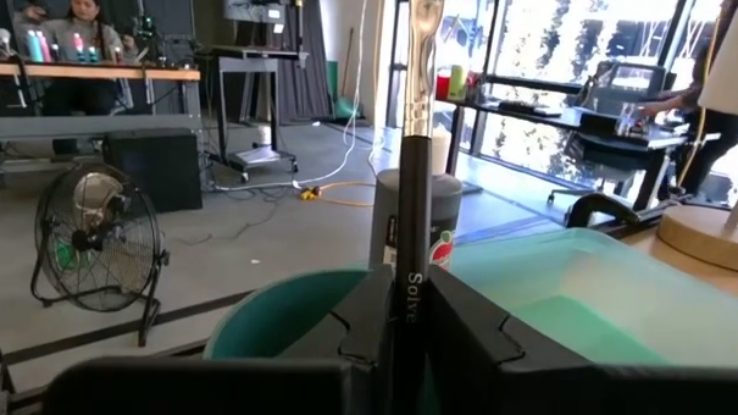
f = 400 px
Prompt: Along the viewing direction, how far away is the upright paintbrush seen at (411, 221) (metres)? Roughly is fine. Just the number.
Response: 0.1

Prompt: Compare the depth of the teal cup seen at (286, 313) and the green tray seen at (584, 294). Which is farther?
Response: green tray

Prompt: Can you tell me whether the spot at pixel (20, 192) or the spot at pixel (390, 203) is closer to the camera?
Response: spot at pixel (390, 203)

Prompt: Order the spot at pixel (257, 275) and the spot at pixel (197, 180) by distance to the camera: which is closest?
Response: spot at pixel (257, 275)

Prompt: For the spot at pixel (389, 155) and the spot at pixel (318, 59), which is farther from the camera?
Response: spot at pixel (318, 59)

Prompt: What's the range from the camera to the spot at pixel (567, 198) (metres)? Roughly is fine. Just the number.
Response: 3.3

